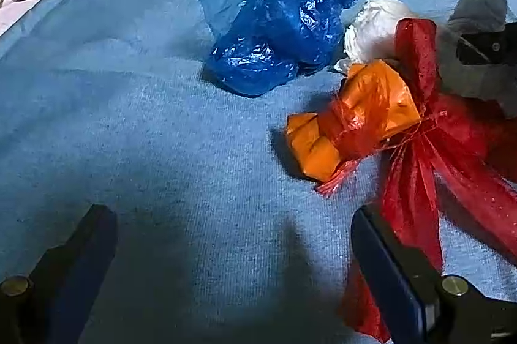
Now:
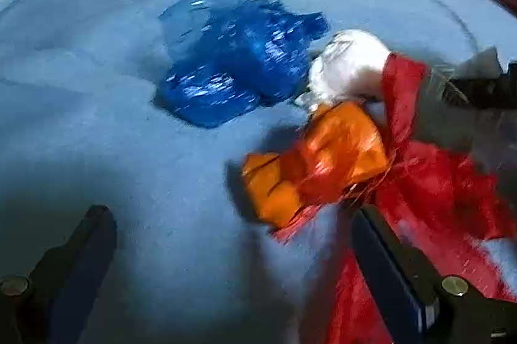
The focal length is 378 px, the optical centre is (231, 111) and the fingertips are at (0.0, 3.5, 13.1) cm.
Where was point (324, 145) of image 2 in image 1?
[357, 102]
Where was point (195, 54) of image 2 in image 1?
[235, 28]
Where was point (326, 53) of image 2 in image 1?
[358, 20]
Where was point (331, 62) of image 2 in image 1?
[363, 29]
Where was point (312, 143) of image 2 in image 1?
[346, 101]
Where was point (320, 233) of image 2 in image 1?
[361, 184]
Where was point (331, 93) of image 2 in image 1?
[366, 57]
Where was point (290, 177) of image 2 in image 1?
[327, 133]
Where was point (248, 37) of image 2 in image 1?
[281, 8]
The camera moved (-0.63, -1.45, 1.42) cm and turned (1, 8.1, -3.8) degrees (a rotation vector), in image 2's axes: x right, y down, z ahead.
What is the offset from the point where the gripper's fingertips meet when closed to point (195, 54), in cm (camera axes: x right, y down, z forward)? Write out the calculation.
Match in image 1: (235, 28)
Lens distortion: small
With the camera's turn undone = (235, 28) rotated by (-1, -8.1, 3.8) degrees = (187, 33)
Parallax in y = 33 - 54 = -21 px
Pixels from centre = 33 - 111 = -78 px
Depth = (focal length * move down - pixels from centre * move ahead) / parallax = (378 * (-1.45) - (-78) * 1.42) / (-21) = (-548.1 - (-110.76)) / (-21) = -437.34 / (-21) = 20.8 cm
Right of the camera = (x - centre x) * depth / focal length = (195 - 231) * 20.8 / 378 = -2.0 cm
Down from the camera = (y - centre y) * depth / focal length = (54 - 111) * 20.8 / 378 = -3.1 cm
Offset = (right, down, depth) - fingertips = (-2.0, -3.1, 20.8) - (0.0, 3.5, 13.1) = (-2.0, -6.6, 7.7) cm
Would closing now pinch that exact spot? no
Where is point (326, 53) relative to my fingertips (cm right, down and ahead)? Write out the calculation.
Match in image 1: (358, 20)
Lens distortion: too large to triangulate
Estimated depth ≈ 23.9 cm
Right of the camera ≈ 6.2 cm
Down from the camera ≈ -3.8 cm
Offset = (right, down, depth) - fingertips = (6.2, -3.8, 23.9) - (0.0, 3.5, 13.1) = (6.2, -7.3, 10.8) cm
Would closing now pinch that exact spot? no
